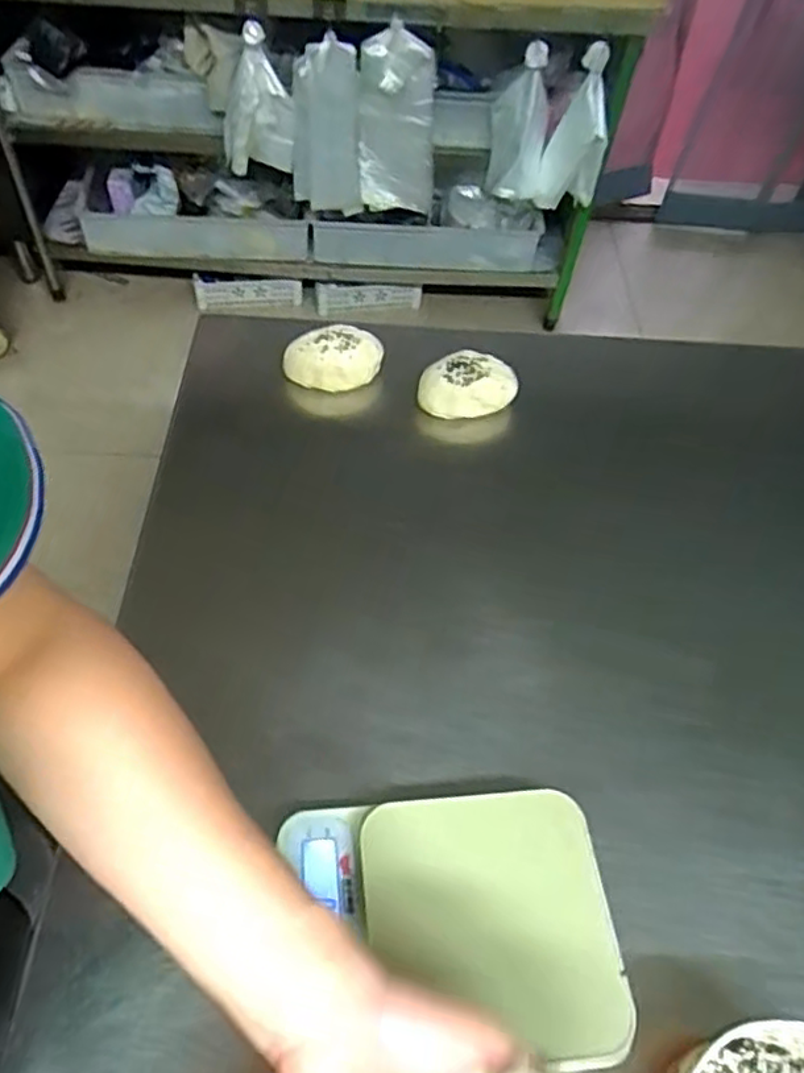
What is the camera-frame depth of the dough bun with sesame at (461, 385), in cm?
68.2
